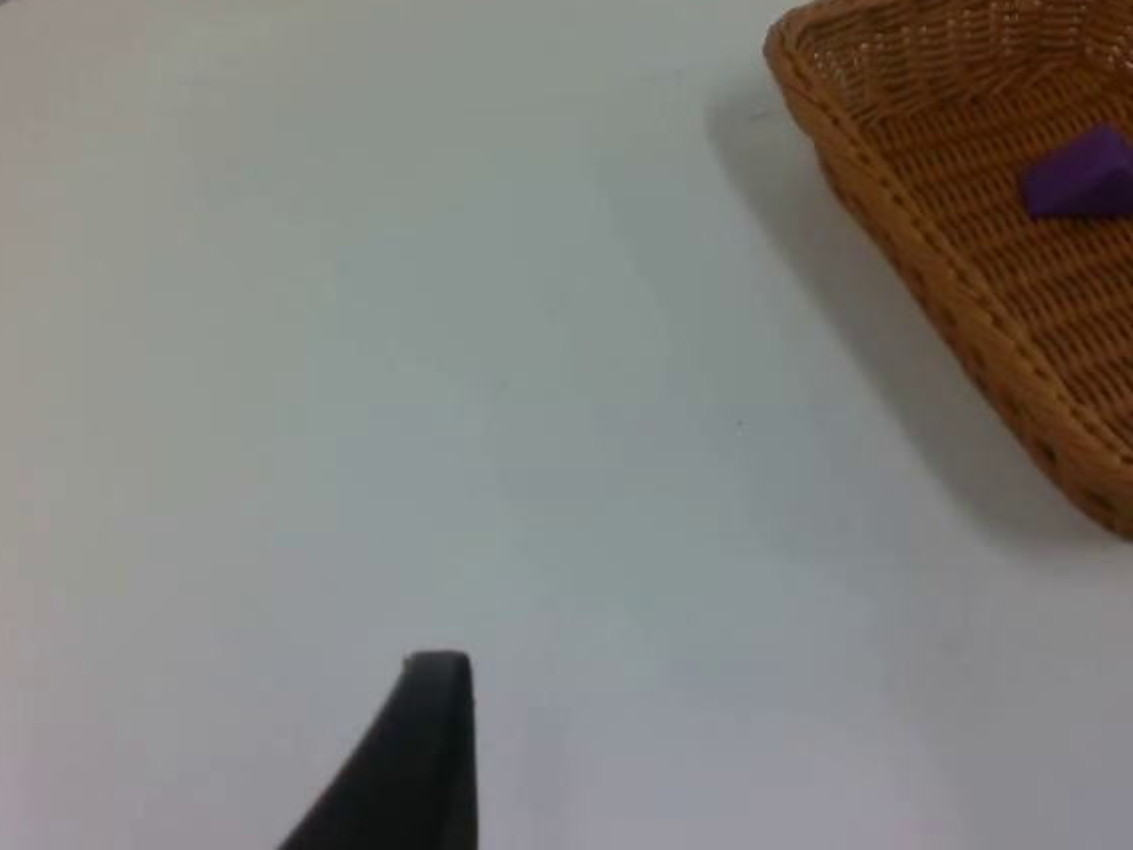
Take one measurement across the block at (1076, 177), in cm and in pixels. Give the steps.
Actual size ≈ 3.5 cm
Opposite edges: (1076, 138), (1076, 217)
Apparent size = 217 − 138 = 79 px
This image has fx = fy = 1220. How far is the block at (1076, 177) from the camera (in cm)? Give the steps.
Distance = focal length × actual size / apparent size = 1220 × 3.5 / 79 = 54.1 cm
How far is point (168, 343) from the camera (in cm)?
54.3
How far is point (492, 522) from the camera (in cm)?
46.5
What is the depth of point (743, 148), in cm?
59.6
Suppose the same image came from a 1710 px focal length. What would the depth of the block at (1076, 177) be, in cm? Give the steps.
Distance = focal length × actual size / apparent size = 1710 × 3.5 / 79 = 75.8 cm
